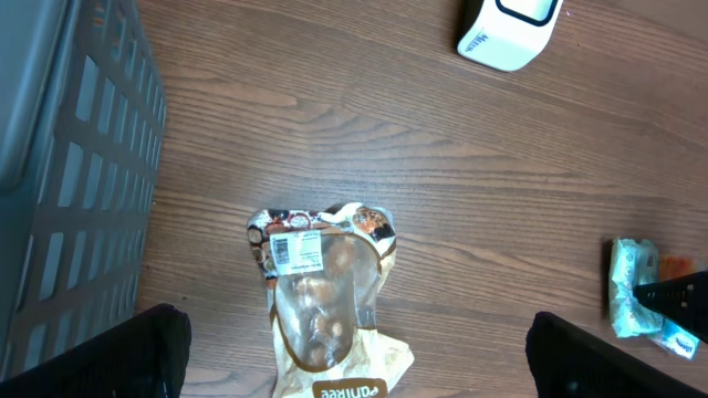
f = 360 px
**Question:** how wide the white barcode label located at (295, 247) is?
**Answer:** around 47 mm

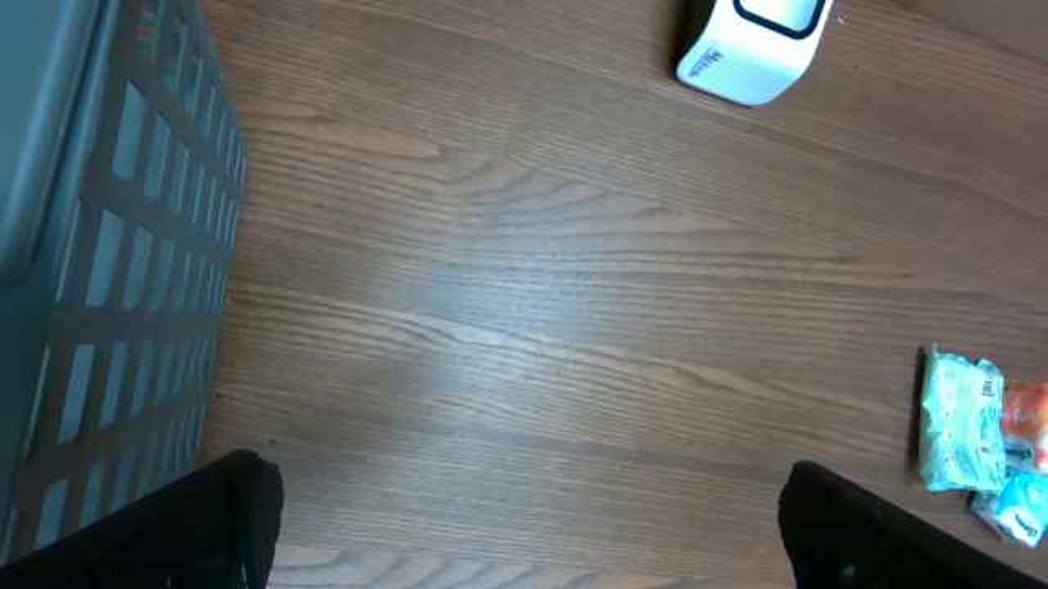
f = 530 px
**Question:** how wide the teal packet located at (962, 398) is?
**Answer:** around 63 mm

